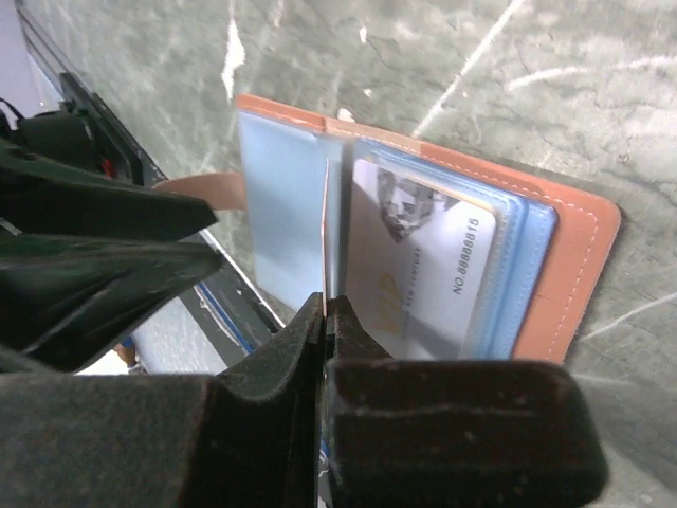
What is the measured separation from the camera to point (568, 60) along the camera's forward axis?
0.308 ft

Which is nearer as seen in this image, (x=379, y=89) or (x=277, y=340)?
(x=277, y=340)

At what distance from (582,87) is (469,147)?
33mm

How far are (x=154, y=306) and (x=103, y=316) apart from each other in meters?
0.018

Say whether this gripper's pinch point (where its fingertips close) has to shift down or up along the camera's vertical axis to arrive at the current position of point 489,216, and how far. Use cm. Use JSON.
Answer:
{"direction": "up", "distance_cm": 2.6}

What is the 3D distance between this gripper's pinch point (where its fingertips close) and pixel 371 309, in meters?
0.018

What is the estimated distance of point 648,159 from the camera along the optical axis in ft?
0.290

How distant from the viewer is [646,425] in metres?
0.107

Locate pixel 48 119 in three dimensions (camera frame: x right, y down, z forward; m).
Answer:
(-0.281, -0.124, 0.387)

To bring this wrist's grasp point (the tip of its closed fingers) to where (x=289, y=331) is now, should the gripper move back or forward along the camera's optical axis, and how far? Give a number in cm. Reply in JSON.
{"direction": "back", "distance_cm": 4.4}

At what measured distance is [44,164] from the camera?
0.621ft

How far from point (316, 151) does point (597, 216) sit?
0.316 ft

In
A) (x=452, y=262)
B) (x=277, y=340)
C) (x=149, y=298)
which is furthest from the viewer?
(x=149, y=298)

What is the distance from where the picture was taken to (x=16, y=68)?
22.71 inches

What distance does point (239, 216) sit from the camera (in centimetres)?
24.9

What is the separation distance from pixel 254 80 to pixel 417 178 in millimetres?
108

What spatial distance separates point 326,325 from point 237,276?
18.2cm

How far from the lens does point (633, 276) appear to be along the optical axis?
0.322 feet

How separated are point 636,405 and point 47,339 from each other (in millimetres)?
187

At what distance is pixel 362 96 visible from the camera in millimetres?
144

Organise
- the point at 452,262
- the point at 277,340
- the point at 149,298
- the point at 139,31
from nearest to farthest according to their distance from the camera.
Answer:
1. the point at 277,340
2. the point at 452,262
3. the point at 149,298
4. the point at 139,31

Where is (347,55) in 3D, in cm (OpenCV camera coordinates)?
(0.0, -6.8, 14.3)

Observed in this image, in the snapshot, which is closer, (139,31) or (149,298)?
(149,298)

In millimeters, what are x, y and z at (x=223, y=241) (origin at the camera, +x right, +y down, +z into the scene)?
(-83, -6, 280)

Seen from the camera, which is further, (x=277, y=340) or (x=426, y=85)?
(x=426, y=85)

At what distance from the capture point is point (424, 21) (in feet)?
0.385

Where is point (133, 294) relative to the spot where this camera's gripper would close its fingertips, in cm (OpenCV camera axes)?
(-7.6, -0.1, 0.4)
